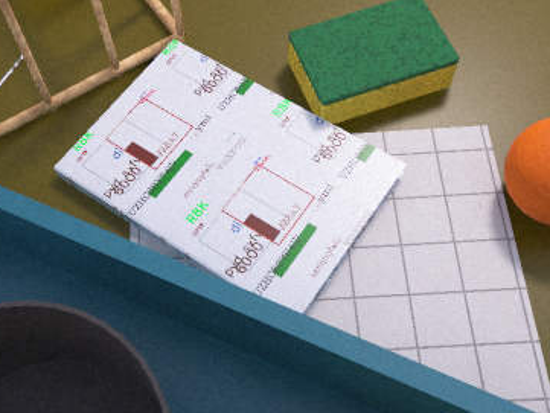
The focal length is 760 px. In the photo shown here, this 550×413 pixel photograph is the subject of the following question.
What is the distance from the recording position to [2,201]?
458 mm

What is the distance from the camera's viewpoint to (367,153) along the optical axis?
21.44 inches

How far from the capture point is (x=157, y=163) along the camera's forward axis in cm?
54.2

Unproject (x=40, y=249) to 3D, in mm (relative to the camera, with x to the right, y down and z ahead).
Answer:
(-156, 28, 495)

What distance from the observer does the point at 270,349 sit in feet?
1.51

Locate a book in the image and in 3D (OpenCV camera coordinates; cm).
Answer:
(232, 176), at (-3.1, -2.2, 53.7)

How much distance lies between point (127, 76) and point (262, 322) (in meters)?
0.27

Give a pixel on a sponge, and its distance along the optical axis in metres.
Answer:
(370, 58), 0.558 metres

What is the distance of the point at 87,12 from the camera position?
2.059ft

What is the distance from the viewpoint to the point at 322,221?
0.52 meters

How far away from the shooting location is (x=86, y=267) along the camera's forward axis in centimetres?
48.4

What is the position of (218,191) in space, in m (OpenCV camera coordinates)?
(-0.040, -0.011, 0.531)

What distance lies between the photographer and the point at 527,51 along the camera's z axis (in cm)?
60.4
